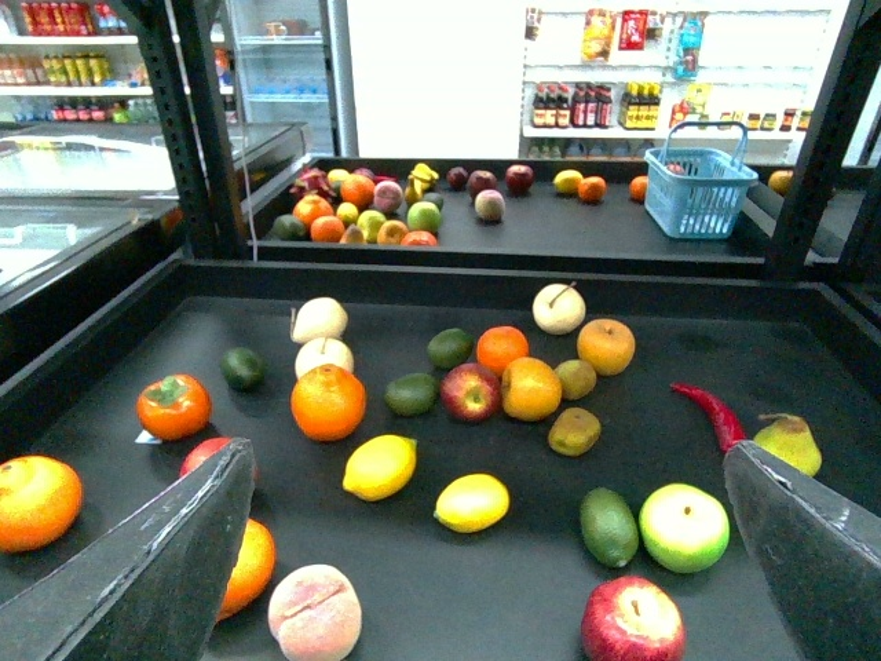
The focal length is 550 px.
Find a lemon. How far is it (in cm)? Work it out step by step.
Pixel: (380, 467)
Endpoints: (371, 500), (388, 433)
Span in pixels = √((388 − 371)² + (500 − 433)²) = 69 px
Actual span ≈ 7.7 cm
Depth = focal length × actual span / span in pixels = 550 × 7.7 / 69 = 61.4 cm
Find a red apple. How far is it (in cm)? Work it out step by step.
Pixel: (631, 623)
Endpoints: (582, 618), (680, 618)
Span in pixels = 680 − 582 = 98 px
Actual span ≈ 7.7 cm
Depth = focal length × actual span / span in pixels = 550 × 7.7 / 98 = 43.2 cm
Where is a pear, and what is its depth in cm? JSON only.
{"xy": [788, 437], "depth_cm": 62.1}
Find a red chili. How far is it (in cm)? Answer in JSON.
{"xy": [726, 419], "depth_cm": 71.7}
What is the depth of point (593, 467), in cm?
67.5
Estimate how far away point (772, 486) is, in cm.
8.7
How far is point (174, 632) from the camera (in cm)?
7.6
